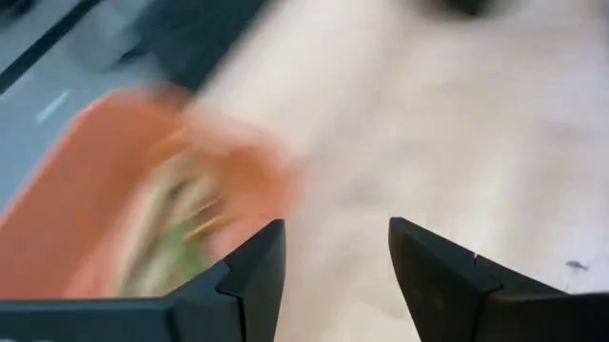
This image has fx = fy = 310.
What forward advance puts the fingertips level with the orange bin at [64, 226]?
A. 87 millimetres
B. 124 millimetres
A
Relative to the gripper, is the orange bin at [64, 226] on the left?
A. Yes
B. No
A
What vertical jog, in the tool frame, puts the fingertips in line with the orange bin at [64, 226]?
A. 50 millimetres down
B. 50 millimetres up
A
